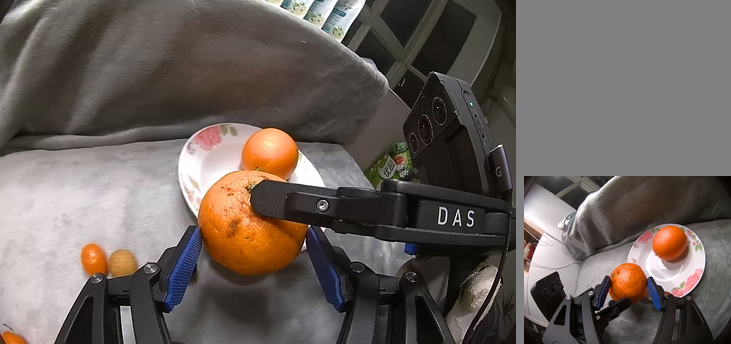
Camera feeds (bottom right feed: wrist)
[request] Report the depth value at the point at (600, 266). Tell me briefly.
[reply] Roughly 32.9 centimeters.
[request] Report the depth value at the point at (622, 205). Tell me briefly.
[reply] Roughly 15.8 centimeters.
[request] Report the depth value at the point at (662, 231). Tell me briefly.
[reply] Roughly 13.2 centimeters.
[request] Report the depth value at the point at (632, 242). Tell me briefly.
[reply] Roughly 26.8 centimeters.
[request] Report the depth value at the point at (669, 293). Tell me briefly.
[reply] Roughly 7.3 centimeters.
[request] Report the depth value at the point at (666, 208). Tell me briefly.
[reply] Roughly 14.5 centimeters.
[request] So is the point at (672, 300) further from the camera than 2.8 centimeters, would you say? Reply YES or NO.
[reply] YES.
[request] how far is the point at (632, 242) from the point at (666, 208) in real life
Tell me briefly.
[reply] Somewhere around 15.8 centimeters.
